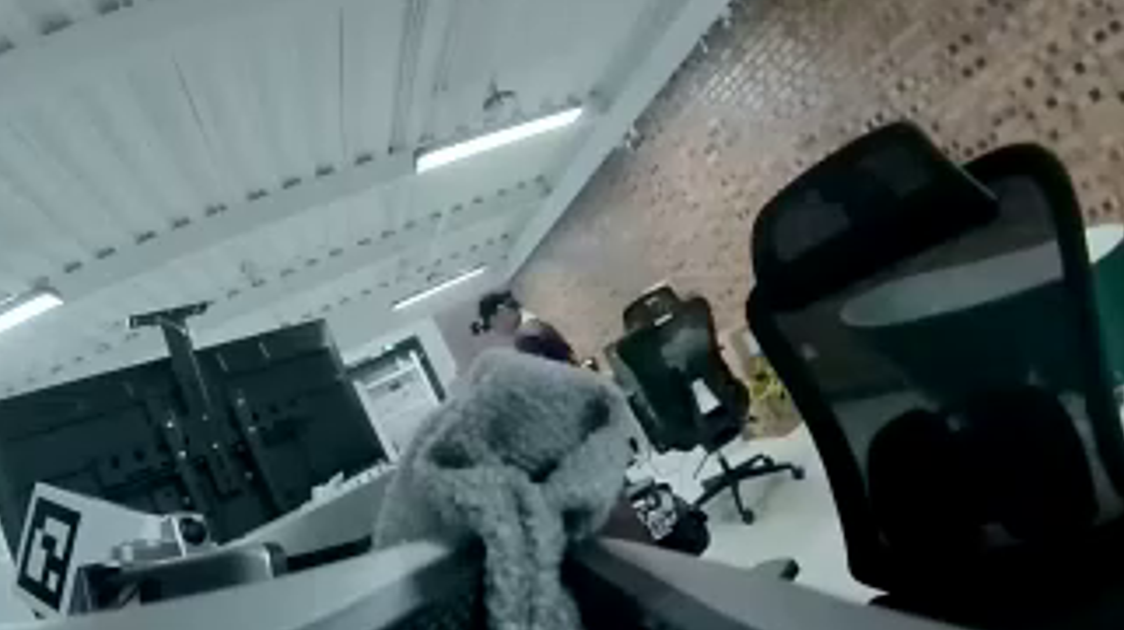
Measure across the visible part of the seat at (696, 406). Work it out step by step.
Actual size ≈ 53.0 cm
Endpoints: (650, 434), (741, 381)
Apparent size = √((741 - 650)² + (434 - 381)²) = 105 px
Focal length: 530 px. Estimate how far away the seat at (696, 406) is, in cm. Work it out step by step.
Distance from the camera = focal length · actual size / apparent size = 530 · 53.0 / 105 = 267.5 cm
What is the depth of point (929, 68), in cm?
201.3
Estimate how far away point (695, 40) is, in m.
3.076
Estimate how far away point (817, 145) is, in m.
2.673
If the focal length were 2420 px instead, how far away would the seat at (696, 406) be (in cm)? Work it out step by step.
Distance from the camera = focal length · actual size / apparent size = 2420 · 53.0 / 105 = 1221.5 cm
